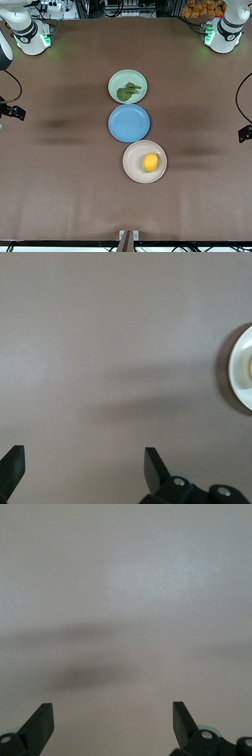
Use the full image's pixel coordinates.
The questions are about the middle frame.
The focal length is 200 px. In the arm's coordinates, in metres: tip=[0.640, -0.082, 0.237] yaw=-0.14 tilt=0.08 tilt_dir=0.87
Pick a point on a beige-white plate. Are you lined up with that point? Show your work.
Beige-white plate: pixel (241, 369)
Going straight down, the gripper lands at: (87, 409)
Offset right in the image ≈ 0.310 m
Offset up in the image ≈ 0.074 m
Image right, in the arm's axes = (cos(yaw), sin(yaw)) = (cos(-0.14), sin(-0.14)) = (0.990, -0.140)
Image up, in the arm's axes = (-sin(yaw), cos(yaw)) = (0.140, 0.990)
Move = offset right × image right + offset up × image up = 0.310 × (0.990, -0.140) + 0.074 × (0.140, 0.990) = (0.317, 0.030) m
Target = tip + move = (0.640, -0.082) + (0.317, 0.030) = (0.957, -0.052) m
Distance to move = √(0.317² + 0.030²) = 0.318 m
Lined up (within 0.02 m)? 0.318 ≥ 0.02, so no
